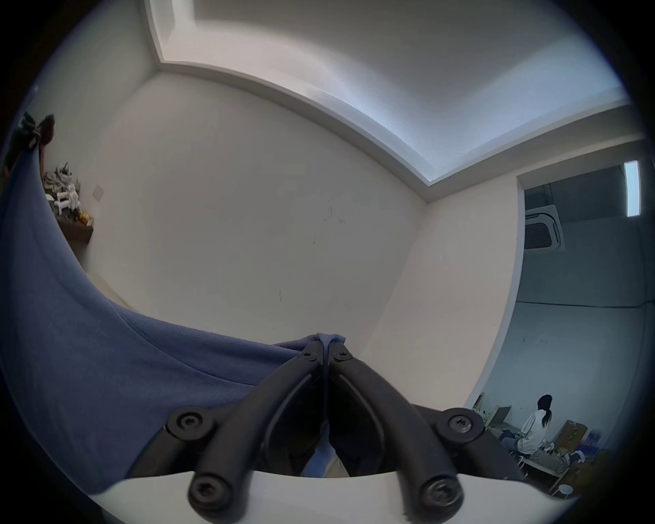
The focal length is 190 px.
Query: What depth does the camera see the spot at x=388, y=242 at?
Result: 1.346 metres.
Query: Find how much deeper the spot at x=433, y=155 is than the spot at x=316, y=254 in this image.
Result: 0.184 metres.
Query: I need to know which is nearer the camera, the spot at x=255, y=330 or the spot at x=428, y=359.
Result: The spot at x=428, y=359.
Query: Work out how far the spot at x=433, y=155 is from the spot at x=301, y=216.
Result: 1.301 metres.
Query: Guess how far the spot at x=247, y=328 is from the lens.
Result: 1.064 metres.
Query: Please tell me the depth of the spot at x=301, y=216 as seen from the camera.
Result: 1.186 metres.
